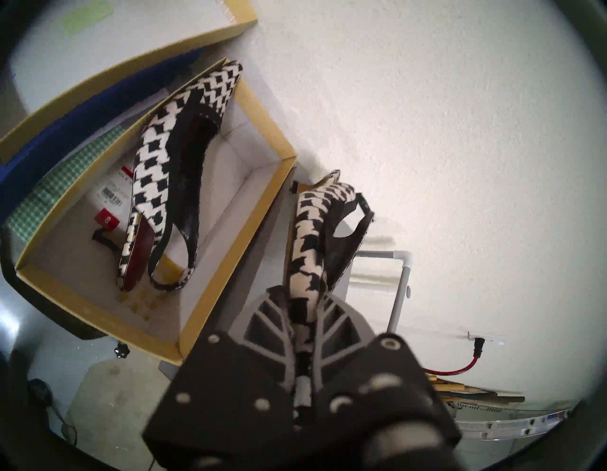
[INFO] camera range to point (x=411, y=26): 18.3 centimetres
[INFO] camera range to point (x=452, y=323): 59.6 centimetres
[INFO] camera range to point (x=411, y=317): 66.9 centimetres
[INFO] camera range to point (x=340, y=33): 21.6 centimetres
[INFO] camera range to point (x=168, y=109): 17.6 centimetres
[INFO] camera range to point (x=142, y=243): 19.7 centimetres
